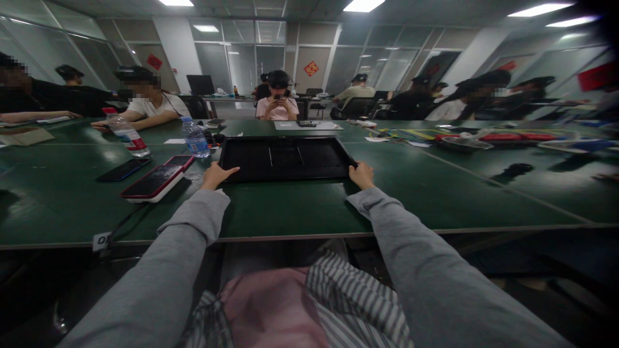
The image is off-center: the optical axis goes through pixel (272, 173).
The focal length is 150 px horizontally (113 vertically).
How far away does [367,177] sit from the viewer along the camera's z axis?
0.436m

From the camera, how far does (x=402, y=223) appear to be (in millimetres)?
288

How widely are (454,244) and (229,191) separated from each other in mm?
977

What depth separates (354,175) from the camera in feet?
1.495

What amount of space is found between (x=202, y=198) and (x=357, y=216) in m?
0.363

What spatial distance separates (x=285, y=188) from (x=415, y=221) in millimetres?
291

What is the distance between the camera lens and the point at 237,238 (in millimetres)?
298

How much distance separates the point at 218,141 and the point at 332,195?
26.18 inches

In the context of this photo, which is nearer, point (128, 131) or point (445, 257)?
point (445, 257)

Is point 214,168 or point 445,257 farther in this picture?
point 214,168

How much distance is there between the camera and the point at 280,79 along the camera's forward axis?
1.331 meters

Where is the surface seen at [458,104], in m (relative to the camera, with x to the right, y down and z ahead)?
(2.047, -1.008, 1.646)

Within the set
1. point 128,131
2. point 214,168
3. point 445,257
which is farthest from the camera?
point 128,131

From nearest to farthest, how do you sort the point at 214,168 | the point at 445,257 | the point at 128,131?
the point at 445,257 → the point at 214,168 → the point at 128,131

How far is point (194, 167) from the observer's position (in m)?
0.569

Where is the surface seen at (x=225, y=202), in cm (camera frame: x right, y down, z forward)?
(-11.8, 9.3, 36.9)

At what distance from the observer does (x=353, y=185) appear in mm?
455

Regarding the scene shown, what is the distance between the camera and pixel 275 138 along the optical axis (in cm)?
66.6

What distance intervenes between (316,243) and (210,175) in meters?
0.452

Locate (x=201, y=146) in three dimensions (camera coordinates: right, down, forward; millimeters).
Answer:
(-290, -145, 605)

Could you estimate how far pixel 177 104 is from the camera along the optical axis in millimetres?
1259

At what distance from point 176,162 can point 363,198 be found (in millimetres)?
684
